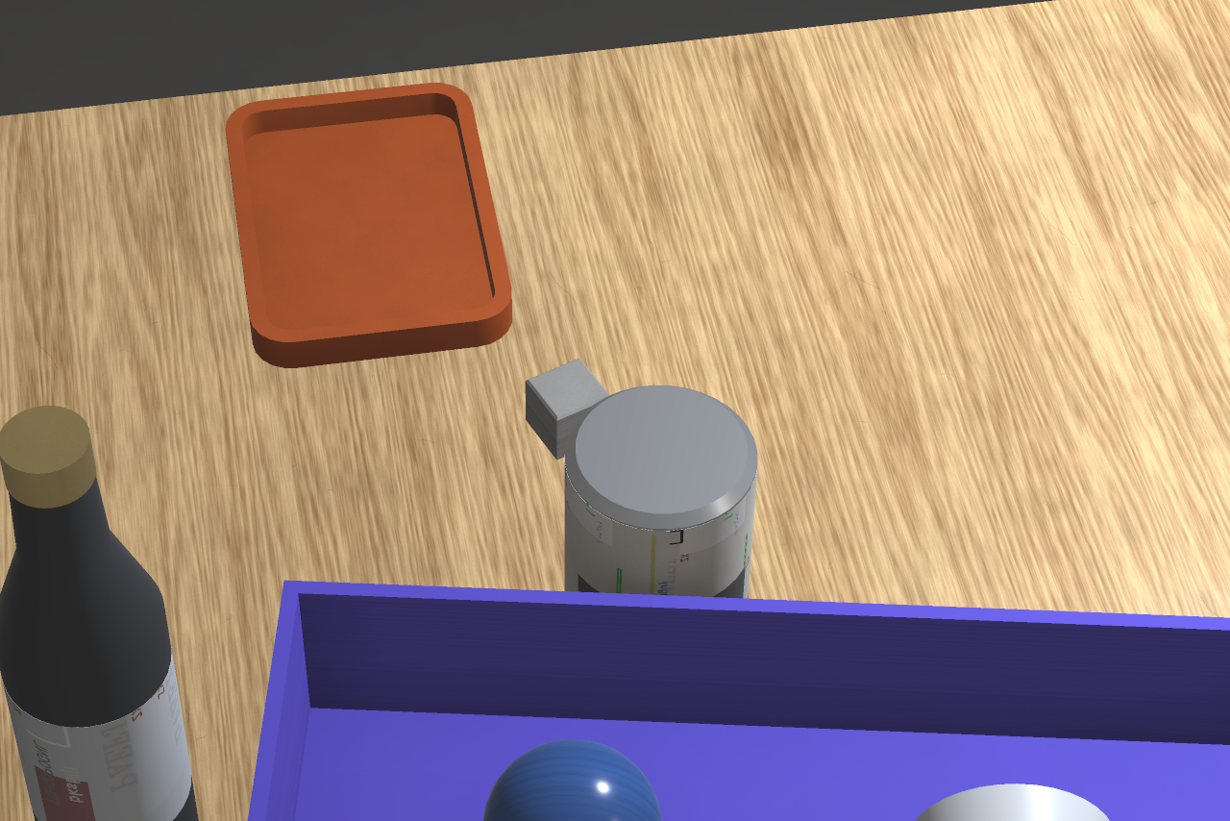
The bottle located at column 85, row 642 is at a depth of 0.986m.
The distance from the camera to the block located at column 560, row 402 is 1.238m.
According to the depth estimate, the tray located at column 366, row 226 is 1.344m from the camera.
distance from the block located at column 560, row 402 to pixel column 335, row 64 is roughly 1.453m
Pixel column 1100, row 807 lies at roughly 1.127m from the camera.
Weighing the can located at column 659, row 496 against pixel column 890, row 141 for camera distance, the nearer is the can located at column 659, row 496.
